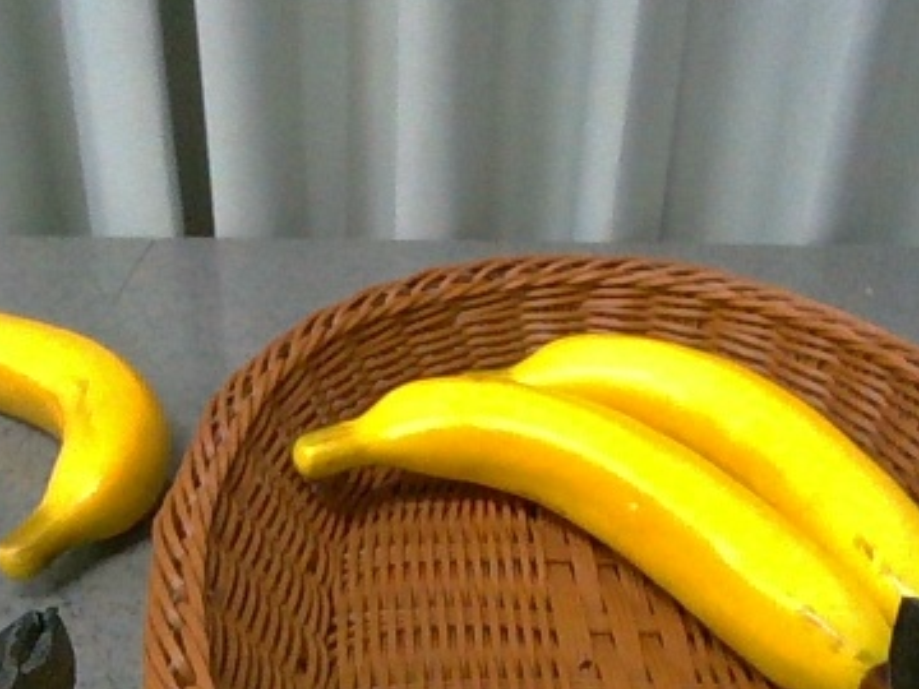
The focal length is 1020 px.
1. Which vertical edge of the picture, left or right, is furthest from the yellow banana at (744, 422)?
left
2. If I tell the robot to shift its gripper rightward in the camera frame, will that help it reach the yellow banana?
yes
